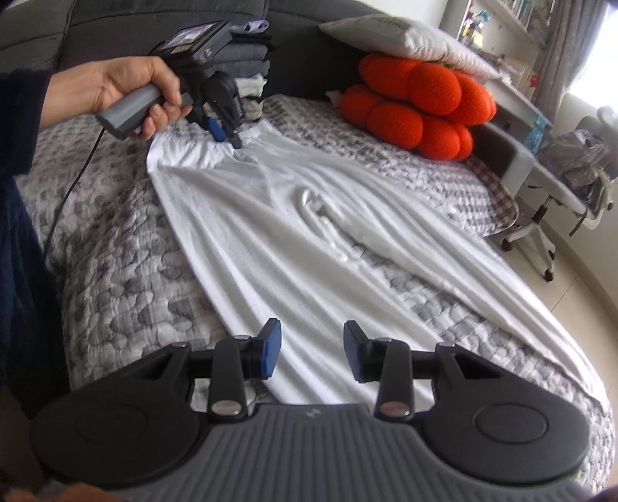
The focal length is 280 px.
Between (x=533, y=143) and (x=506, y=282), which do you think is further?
(x=533, y=143)

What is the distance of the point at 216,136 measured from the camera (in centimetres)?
36.3

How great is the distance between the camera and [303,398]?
0.525 feet

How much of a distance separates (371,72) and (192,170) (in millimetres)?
515

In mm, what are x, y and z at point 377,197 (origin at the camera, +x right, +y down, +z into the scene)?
(87, -76, 359)

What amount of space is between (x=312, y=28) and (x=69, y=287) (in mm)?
864

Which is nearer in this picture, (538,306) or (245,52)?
(538,306)

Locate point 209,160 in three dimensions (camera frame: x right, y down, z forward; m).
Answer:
(-0.131, -0.125, 0.345)

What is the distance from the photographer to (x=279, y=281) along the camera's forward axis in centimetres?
22.1

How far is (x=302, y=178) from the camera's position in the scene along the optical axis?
343 mm

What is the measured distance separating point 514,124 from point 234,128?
1.92 m

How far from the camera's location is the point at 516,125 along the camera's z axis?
53.45 inches

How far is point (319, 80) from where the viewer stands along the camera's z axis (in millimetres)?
715

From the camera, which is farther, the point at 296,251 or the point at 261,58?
the point at 261,58

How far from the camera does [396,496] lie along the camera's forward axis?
32 millimetres

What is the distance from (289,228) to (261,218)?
28 millimetres

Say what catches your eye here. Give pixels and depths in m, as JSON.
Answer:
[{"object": "grey patterned quilt", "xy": [115, 271], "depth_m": 0.201}, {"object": "office chair", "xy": [540, 231], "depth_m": 1.200}, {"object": "white pillow", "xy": [406, 42], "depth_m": 0.441}]

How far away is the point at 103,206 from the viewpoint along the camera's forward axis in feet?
0.91
